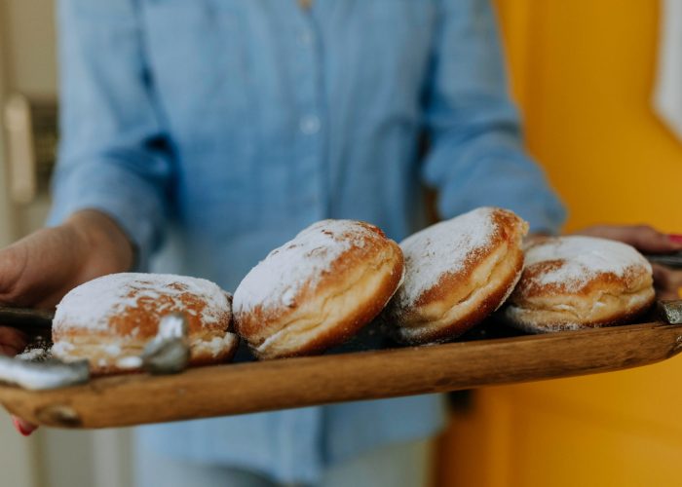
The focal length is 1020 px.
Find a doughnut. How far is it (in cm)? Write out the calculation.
Pixel: (137, 318)
Edge pixels: (54, 325), (231, 314)
Size in the image = √((231 - 54)² + (325 - 314)²) = 177 px
True size ≈ 9.0 cm
Distance from the camera = focal length × true size / size in the image = 1020 × 9.0 / 177 = 51.9 cm
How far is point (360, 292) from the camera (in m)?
0.53
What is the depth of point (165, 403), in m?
0.47
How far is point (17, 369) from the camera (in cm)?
46.9
